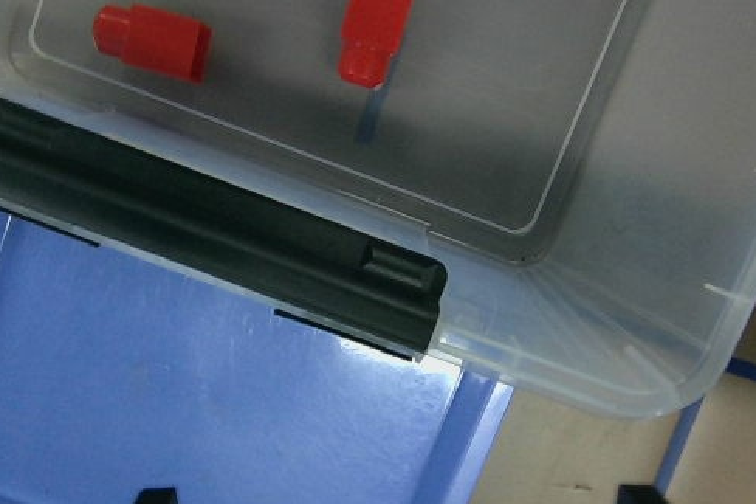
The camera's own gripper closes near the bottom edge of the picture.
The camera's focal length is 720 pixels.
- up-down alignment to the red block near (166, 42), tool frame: 13.5 cm up
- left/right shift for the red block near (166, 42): 10.5 cm to the left
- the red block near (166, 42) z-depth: 37.0 cm
